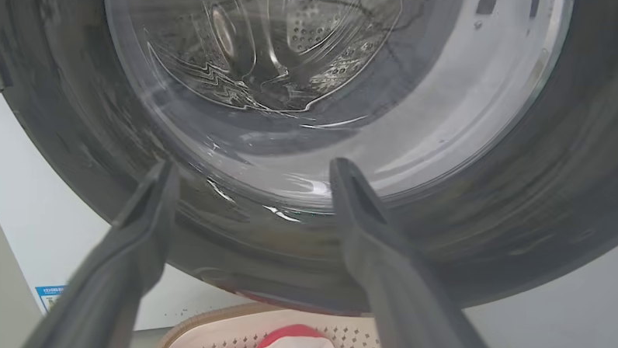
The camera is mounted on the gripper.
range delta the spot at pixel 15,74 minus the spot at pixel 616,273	-519 millimeters
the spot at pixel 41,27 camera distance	253 millimeters
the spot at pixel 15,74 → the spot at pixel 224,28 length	174 millimeters
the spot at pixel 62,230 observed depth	397 millimeters
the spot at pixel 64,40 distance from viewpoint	265 millimeters
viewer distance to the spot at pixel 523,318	678 millimeters
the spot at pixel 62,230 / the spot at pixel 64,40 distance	228 millimeters
